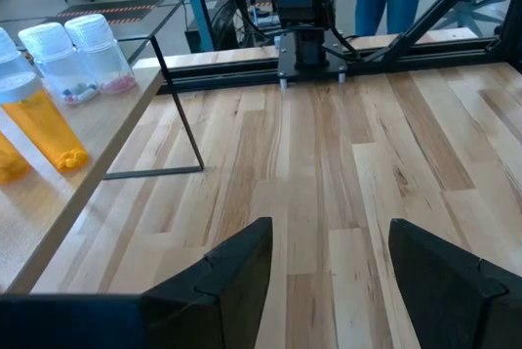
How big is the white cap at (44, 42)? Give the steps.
Actual size ≈ 3.2 cm
Opposite edges: (27, 48), (66, 35)
Size in pixels = √((66 − 27)² + (48 − 35)²) = 41 px
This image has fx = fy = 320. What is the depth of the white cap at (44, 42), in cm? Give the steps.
Distance from the camera = focal length × actual size ÷ size in pixels = 320 × 3.2 ÷ 41 = 25.0 cm
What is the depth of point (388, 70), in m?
0.58
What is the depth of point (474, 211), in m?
0.34
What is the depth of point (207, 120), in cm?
51.7
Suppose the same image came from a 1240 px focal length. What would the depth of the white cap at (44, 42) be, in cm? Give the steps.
Distance from the camera = focal length × actual size ÷ size in pixels = 1240 × 3.2 ÷ 41 = 96.8 cm
